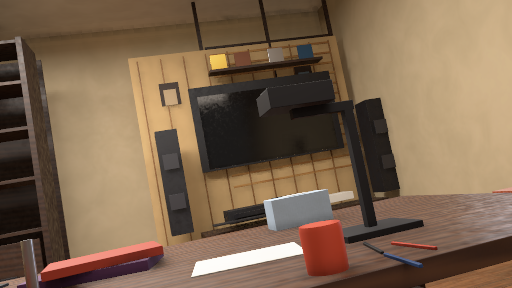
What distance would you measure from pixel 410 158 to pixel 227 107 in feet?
6.765

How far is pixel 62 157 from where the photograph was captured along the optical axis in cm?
523.5

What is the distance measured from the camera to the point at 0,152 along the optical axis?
4.399 metres

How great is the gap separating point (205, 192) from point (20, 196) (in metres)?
1.870

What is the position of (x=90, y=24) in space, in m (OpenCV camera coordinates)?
(-1.992, -1.438, 5.263)

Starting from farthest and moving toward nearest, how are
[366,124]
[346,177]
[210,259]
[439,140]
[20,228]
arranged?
[346,177] > [366,124] > [20,228] > [439,140] > [210,259]

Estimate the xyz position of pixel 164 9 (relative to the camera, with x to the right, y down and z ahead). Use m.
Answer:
(-1.096, -1.611, 5.237)

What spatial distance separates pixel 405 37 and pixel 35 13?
3902 mm

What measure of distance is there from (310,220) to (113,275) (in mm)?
833

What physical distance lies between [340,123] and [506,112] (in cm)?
225.3

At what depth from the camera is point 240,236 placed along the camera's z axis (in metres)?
1.898

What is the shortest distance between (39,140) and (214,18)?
2.817m

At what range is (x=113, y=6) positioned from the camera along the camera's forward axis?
491.3cm

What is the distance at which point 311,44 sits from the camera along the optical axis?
5.418 meters

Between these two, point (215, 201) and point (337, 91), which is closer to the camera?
point (215, 201)

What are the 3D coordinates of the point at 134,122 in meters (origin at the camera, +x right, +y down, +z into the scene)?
(-1.520, -0.269, 5.471)

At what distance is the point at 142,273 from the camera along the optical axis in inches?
54.46

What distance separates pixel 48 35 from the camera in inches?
210.53

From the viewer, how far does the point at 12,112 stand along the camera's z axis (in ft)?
14.669

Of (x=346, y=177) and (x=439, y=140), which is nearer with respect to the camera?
(x=439, y=140)

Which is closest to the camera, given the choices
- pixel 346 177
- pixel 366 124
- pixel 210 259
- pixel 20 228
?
pixel 210 259

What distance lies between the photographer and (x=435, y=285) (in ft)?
10.283

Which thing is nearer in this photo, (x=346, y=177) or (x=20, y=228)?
(x=20, y=228)
